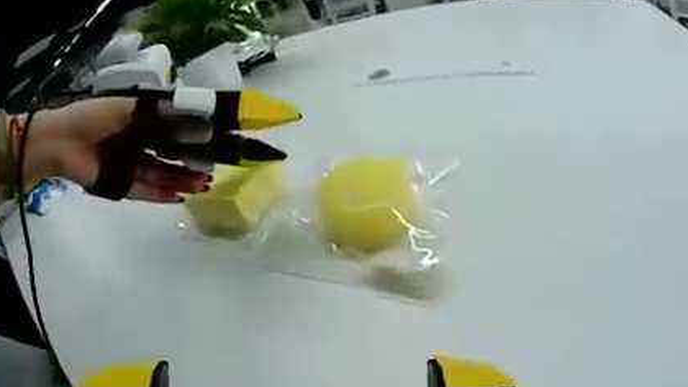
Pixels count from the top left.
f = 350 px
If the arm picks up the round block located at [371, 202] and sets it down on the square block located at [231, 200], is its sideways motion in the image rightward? no
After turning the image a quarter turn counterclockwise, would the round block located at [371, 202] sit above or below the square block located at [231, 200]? above
